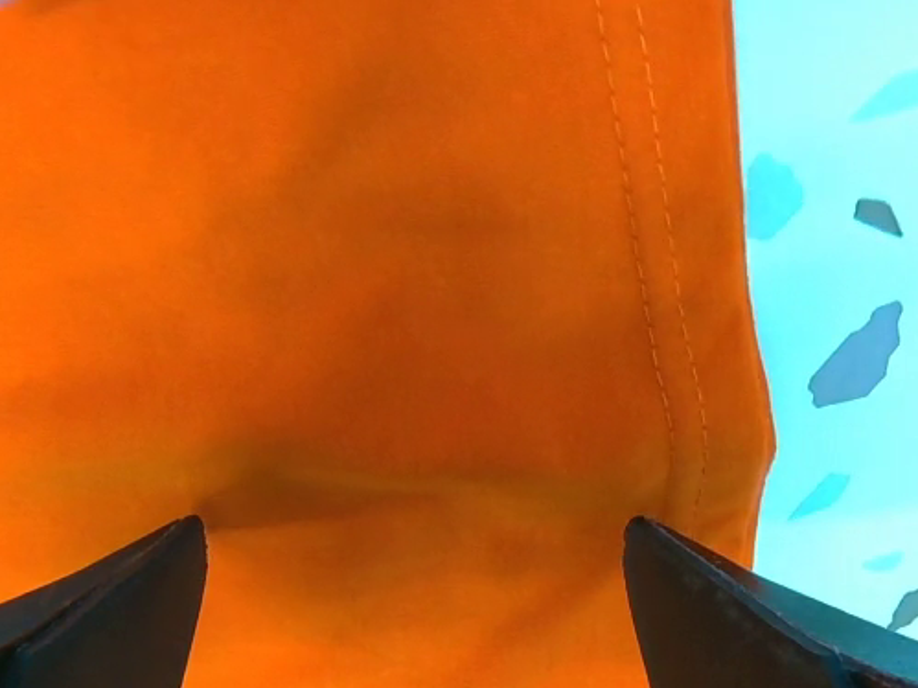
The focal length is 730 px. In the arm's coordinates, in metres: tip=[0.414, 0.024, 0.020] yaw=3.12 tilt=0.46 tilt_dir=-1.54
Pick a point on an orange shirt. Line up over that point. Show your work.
Orange shirt: at (357, 280)
Going straight down, the gripper lands at: (413, 524)
Error right in the picture ≈ -0.009 m
Error up in the picture ≈ 0.052 m
Picture right, in the arm's axes = (cos(yaw), sin(yaw)) = (cos(3.12), sin(3.12)) = (-1.000, 0.022)
Picture up, in the arm's axes = (-sin(yaw), cos(yaw)) = (-0.022, -1.000)
Move = error right * picture right + error up * picture up = -0.009 * (-1.000, 0.022) + 0.052 * (-0.022, -1.000) = (0.008, -0.052) m
Target = tip + move = (0.414, 0.024) + (0.008, -0.052) = (0.422, -0.028) m
Distance to move = sqrt(0.008^2 + (-0.052)^2) = 0.053 m
Lined up before moving (within 0.02 m)? 0.053 >= 0.02, so no
